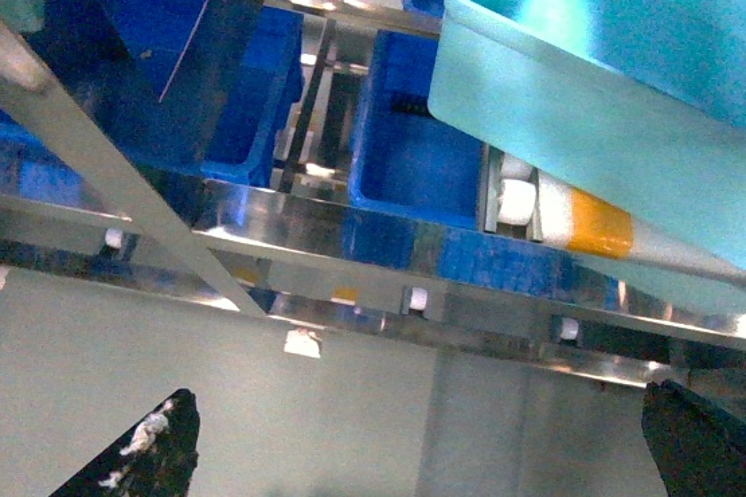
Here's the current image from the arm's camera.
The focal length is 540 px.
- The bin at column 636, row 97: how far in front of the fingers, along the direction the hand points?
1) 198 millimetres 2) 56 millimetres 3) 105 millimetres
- 1) 198 millimetres
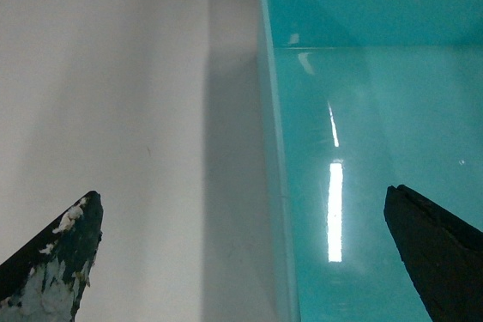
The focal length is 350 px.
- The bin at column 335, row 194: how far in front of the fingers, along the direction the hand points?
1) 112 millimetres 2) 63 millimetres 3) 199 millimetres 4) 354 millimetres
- 1) 112 millimetres
